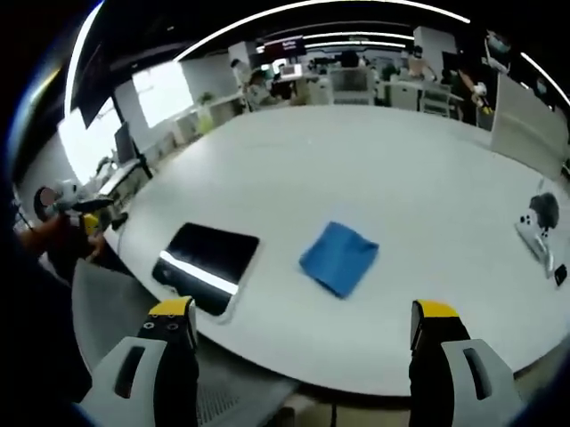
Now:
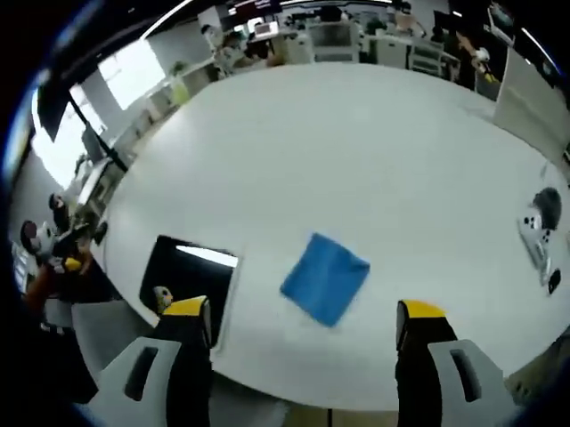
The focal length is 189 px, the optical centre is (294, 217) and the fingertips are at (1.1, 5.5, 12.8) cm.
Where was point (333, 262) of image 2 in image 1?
[347, 244]
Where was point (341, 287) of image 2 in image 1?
[354, 264]
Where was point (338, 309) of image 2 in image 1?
[351, 282]
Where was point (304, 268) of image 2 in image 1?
[320, 246]
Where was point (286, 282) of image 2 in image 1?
[304, 256]
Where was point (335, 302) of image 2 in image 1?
[348, 276]
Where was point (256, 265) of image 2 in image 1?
[275, 246]
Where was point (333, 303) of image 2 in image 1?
[346, 277]
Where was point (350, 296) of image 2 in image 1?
[362, 272]
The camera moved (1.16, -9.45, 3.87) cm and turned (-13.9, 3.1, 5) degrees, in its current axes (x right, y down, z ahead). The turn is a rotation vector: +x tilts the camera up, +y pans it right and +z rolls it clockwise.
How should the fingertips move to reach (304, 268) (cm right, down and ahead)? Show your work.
Same point in image 1: (320, 246)
Lens distortion: small
Without the rotation = (320, 246) rotated by (13.9, -3.1, -5) degrees = (310, 198)
Shift in y = 198 − 268 = -70 px
Pixels from centre = 198 − 217 = -19 px
Depth = (focal length × move down − pixels from centre × move ahead) ÷ shift = (189 × (-9.45) − (-19) × 3.87) ÷ (-70) = (-1786.05 − (-73.53)) ÷ (-70) = -1712.52 ÷ (-70) = 24.5 cm
Right of the camera ≈ 1.3 cm
Down from the camera ≈ 6.9 cm
Offset = (right, down, depth) − fingertips = (1.3, 6.9, 24.5) − (1.1, 5.5, 12.8) = (0.2, 1.4, 11.7) cm
Between the fingers? no
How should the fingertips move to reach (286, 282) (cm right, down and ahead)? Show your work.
Same point in image 1: (304, 256)
Lens distortion: small
Without the rotation = (304, 256) rotated by (13.9, -3.1, -5) degrees = (295, 209)
Shift in y = 209 − 282 = -73 px
Pixels from centre = 209 − 217 = -8 px
Depth = (focal length × move down − pixels from centre × move ahead) ÷ shift = (189 × (-9.45) − (-8) × 3.87) ÷ (-73) = (-1786.05 − (-30.96)) ÷ (-73) = -1755.09 ÷ (-73) = 24.0 cm
Right of the camera ≈ -1.1 cm
Down from the camera ≈ 8.7 cm
Offset = (right, down, depth) − fingertips = (-1.1, 8.7, 24.0) − (1.1, 5.5, 12.8) = (-2.2, 3.2, 11.2) cm
Between the fingers? no
